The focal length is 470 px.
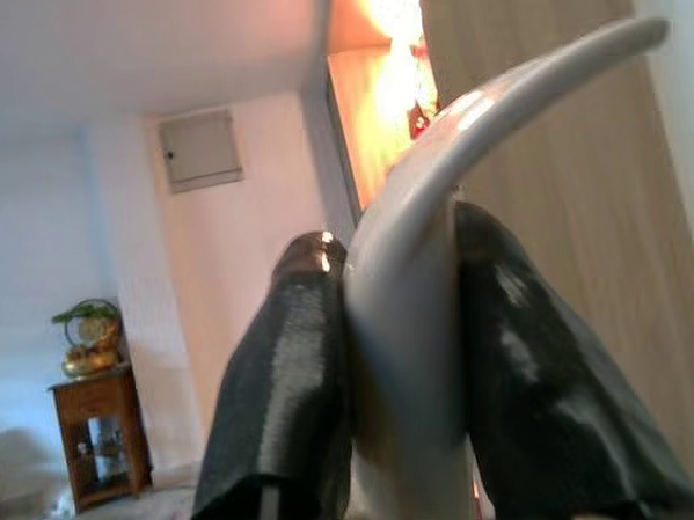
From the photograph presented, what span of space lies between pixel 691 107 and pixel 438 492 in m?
1.121

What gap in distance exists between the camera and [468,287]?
6.9 centimetres

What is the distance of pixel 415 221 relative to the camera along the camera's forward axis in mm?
66

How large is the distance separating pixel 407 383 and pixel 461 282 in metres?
0.017

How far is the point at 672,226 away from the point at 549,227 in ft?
0.866

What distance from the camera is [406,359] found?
0.068 m

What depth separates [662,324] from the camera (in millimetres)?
966

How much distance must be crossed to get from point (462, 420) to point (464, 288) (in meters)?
0.020

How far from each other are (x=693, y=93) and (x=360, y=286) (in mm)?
1123

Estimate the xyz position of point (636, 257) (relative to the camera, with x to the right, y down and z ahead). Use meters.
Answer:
(0.593, -0.005, 0.966)

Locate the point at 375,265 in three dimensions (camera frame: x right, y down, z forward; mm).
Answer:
(4, 1, 67)

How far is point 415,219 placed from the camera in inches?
2.59

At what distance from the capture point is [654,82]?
0.976 meters

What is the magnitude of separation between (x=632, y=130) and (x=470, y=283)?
1107mm

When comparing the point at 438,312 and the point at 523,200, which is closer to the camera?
the point at 438,312

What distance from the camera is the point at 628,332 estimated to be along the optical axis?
96.0 cm

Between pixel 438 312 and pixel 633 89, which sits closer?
pixel 438 312

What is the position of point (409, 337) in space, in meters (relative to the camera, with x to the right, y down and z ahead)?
(0.009, 0.011, 0.067)

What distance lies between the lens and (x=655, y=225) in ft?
3.188

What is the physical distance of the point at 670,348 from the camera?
96.7 cm
